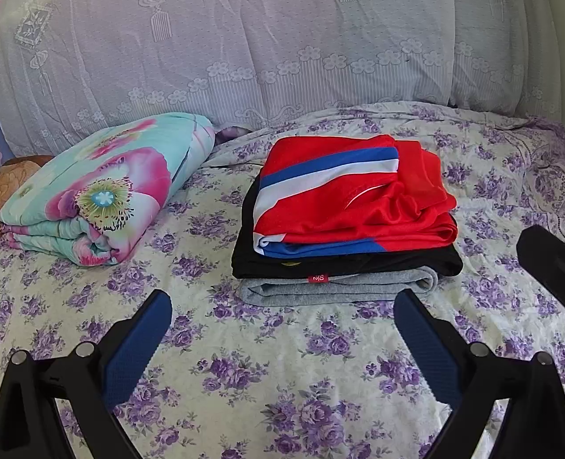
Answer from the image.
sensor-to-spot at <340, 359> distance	23.6 centimeters
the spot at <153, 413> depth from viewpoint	18.9 centimeters
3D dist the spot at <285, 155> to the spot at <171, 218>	23.9 centimeters
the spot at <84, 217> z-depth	30.1 centimeters
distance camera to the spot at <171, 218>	44.7 centimeters
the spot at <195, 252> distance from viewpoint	37.6 centimeters
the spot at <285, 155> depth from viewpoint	33.5 centimeters
